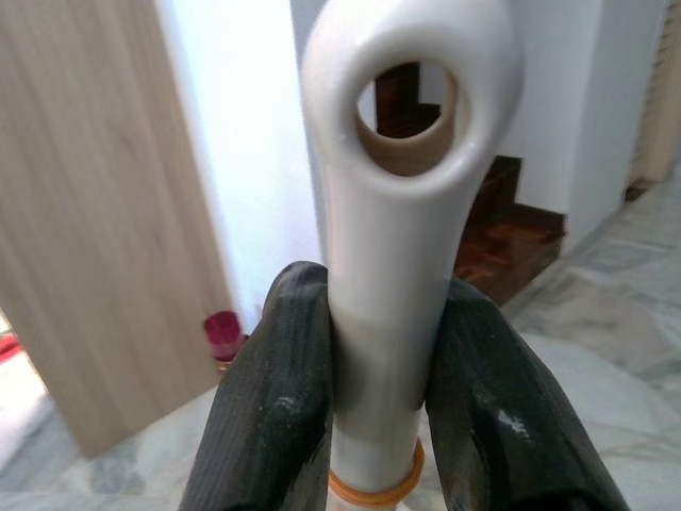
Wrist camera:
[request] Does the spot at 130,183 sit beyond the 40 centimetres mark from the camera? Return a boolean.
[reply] True
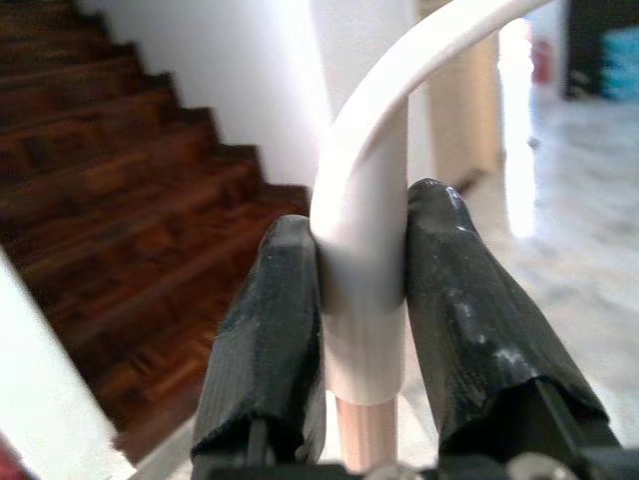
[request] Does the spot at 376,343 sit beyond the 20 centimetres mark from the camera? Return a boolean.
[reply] False
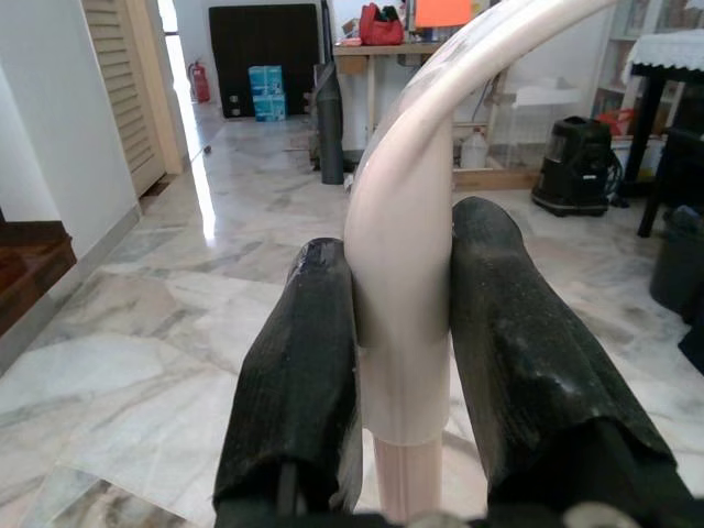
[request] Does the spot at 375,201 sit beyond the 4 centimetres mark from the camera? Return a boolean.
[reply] True
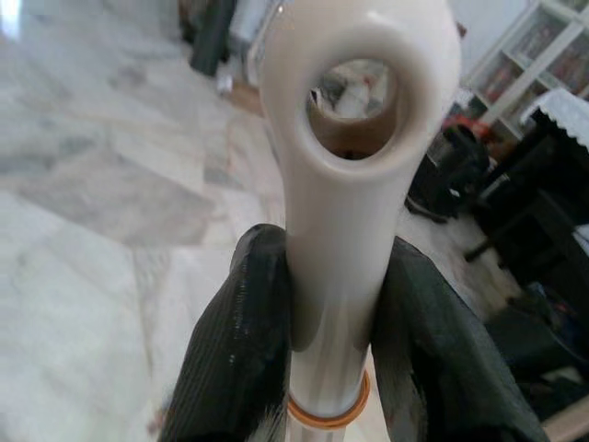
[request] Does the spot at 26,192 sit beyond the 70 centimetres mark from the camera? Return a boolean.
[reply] True
